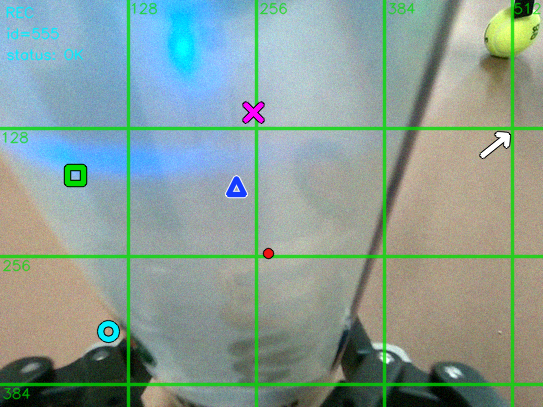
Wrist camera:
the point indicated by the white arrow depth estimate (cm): 34.7
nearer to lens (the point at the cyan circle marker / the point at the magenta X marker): point at the magenta X marker
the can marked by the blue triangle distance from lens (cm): 13.1
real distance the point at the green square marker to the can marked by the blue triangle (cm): 6.6
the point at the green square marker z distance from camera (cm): 13.1
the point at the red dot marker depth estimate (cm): 13.3
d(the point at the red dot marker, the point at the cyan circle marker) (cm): 12.6
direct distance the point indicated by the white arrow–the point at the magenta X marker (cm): 33.5
